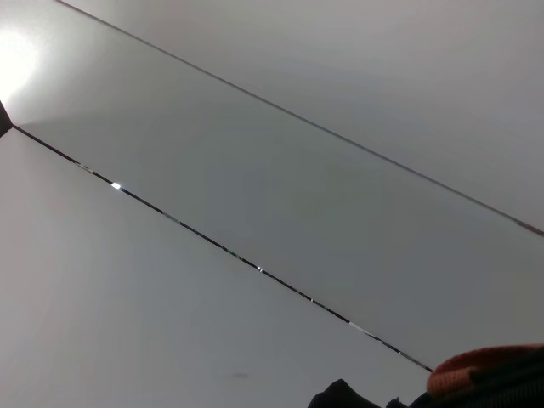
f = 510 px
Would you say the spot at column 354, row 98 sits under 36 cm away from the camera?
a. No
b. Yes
a
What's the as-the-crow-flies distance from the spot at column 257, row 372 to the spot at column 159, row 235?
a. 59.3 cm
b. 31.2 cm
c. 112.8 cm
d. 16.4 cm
b
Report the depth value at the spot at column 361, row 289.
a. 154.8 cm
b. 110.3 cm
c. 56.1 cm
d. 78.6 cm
d
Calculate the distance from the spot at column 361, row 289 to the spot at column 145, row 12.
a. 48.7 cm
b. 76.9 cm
a
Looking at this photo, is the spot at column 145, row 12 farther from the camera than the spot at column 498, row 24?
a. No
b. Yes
b
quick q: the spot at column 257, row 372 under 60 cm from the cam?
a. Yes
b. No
b
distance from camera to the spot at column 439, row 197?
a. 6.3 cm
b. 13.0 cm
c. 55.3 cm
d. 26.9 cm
c
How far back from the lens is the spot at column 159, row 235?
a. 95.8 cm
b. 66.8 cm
a
